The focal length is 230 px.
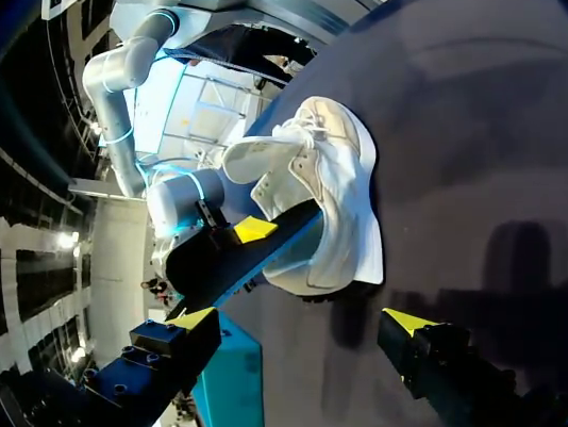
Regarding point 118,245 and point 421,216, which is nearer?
point 421,216

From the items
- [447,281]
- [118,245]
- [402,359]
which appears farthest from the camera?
[118,245]

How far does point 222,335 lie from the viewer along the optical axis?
479 mm

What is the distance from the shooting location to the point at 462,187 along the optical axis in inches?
6.24

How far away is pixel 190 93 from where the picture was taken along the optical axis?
10.071 feet

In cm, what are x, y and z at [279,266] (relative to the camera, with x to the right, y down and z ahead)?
(-0.5, 4.9, 20.5)

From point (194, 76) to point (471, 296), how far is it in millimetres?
2602

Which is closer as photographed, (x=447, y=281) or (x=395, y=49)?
(x=447, y=281)

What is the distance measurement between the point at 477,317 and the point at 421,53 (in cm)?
31.2

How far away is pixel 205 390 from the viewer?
13.64 inches

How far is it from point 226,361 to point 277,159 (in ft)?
1.360

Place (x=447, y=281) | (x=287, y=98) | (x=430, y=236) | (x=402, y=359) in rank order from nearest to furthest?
(x=402, y=359)
(x=447, y=281)
(x=430, y=236)
(x=287, y=98)

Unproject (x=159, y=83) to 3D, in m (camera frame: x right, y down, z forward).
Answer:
(-1.203, -1.246, 1.634)

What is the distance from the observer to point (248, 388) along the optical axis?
395 millimetres

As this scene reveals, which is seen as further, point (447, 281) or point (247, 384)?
point (247, 384)

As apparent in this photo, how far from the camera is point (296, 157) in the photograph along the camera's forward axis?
22.4 centimetres

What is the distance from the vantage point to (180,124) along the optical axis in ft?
11.887

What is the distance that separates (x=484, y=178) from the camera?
138 millimetres

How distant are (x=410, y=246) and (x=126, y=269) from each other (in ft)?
24.186

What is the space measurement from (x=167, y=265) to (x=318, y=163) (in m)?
0.213

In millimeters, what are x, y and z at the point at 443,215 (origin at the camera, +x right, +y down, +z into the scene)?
(150, 0, 174)

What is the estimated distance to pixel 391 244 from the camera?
0.222m

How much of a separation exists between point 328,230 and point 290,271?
5.0 cm
